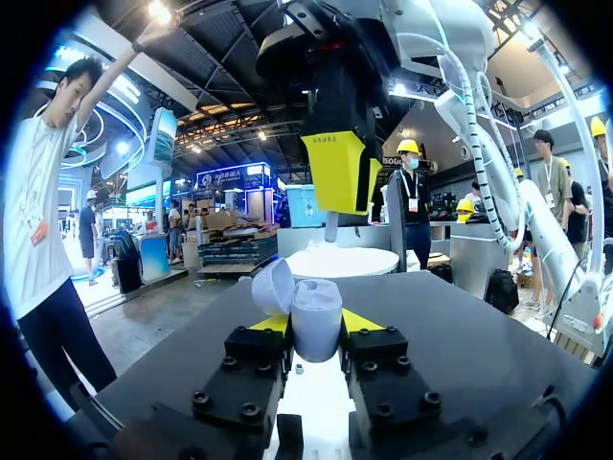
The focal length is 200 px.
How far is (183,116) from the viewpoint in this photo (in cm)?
284.0

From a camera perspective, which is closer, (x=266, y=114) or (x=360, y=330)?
(x=360, y=330)

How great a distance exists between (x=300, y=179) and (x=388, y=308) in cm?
592.8

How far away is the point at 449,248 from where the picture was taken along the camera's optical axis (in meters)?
1.990

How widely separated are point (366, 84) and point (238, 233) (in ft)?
10.112

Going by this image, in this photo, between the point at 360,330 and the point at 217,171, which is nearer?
the point at 360,330

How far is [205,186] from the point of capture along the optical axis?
5.268 m

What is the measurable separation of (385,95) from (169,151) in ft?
12.142

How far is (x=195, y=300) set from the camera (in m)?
2.001

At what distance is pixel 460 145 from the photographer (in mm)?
3634

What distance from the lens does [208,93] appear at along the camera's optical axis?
419.8 cm

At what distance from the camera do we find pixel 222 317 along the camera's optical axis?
37.8cm

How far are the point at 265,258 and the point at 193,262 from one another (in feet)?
4.537

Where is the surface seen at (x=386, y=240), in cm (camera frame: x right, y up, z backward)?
(50.5, -3.9, -138.1)

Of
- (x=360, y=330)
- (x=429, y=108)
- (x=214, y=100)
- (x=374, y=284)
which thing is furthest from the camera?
(x=214, y=100)

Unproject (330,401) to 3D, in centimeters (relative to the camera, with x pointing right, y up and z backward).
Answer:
(1.6, -17.8, -16.1)

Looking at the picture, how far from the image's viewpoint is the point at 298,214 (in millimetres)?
1507

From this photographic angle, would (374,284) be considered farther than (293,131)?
No

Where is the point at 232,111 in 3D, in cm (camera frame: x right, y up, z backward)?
(-255.0, 375.5, -495.0)

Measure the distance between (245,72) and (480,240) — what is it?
5.874m

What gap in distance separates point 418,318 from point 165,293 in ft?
9.538

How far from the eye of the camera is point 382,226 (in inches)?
54.52

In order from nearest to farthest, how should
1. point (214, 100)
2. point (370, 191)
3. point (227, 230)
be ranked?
point (370, 191), point (227, 230), point (214, 100)
